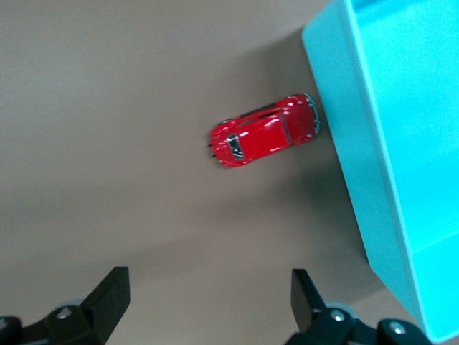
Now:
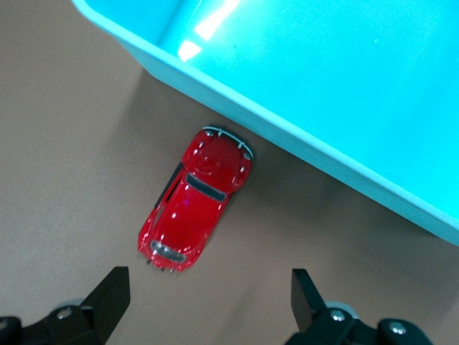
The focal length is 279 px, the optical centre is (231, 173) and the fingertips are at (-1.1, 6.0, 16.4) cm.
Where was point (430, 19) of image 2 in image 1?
out of view
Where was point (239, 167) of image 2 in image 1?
[308, 133]
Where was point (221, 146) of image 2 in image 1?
[308, 113]
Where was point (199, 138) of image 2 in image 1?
[300, 98]
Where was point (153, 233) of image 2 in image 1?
[237, 130]
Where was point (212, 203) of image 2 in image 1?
[282, 140]
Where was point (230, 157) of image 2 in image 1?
[308, 123]
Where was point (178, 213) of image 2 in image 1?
[261, 129]
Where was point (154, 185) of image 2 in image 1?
[250, 103]
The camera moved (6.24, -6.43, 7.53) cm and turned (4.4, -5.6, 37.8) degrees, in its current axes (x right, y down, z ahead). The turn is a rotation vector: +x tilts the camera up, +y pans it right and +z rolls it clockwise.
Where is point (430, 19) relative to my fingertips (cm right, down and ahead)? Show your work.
In image 1: out of view, so can't triangulate
Depth ≈ 23.1 cm
Right of the camera ≈ 16.7 cm
Down from the camera ≈ -12.9 cm
Offset = (right, down, depth) - fingertips = (16.7, -12.9, 23.1) - (-1.1, 6.0, 16.4) = (17.8, -18.9, 6.7) cm
If I closed now, would that point be between the fingertips? no
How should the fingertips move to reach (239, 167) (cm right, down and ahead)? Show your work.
In image 1: (308, 133)
Lens distortion: small
Corrected for the turn = (308, 133) rotated by (-4.4, 5.6, -37.8) degrees = (300, 105)
Parallax in y = 105 - 167 = -62 px
Pixels from centre = 105 - 173 = -68 px
Depth = (focal length · move down - pixels from centre · move ahead) / parallax = (279 · (-6.43) - (-68) · 7.53) / (-62) = (-1793.97 - (-512.04)) / (-62) = -1281.93 / (-62) = 20.7 cm
Right of the camera = (x - centre x) · depth / focal length = (239 - 231) · 20.7 / 279 = 0.6 cm
Down from the camera = (y - centre y) · depth / focal length = (167 - 173) · 20.7 / 279 = -0.4 cm
Offset = (right, down, depth) - fingertips = (0.6, -0.4, 20.7) - (-1.1, 6.0, 16.4) = (1.7, -6.4, 4.3) cm
If I closed now, would that point be between the fingertips? no
